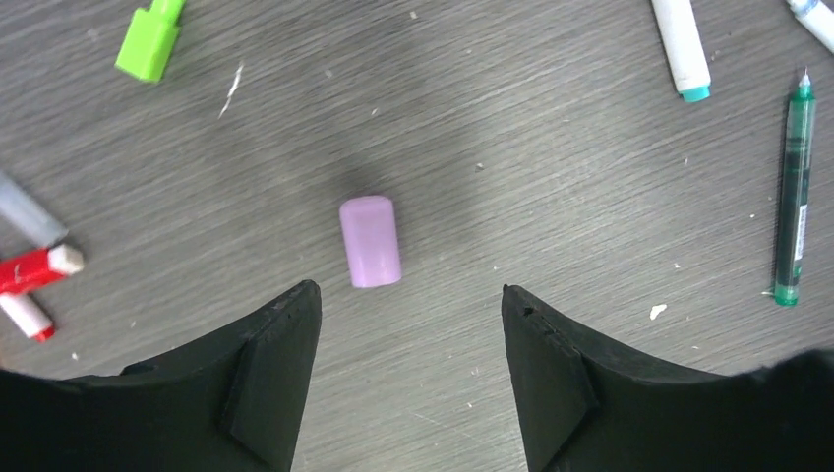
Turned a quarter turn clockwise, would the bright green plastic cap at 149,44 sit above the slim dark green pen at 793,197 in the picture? yes
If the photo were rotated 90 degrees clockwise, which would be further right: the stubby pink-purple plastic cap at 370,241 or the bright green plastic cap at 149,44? the bright green plastic cap
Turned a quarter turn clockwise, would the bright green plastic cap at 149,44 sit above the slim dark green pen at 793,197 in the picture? yes
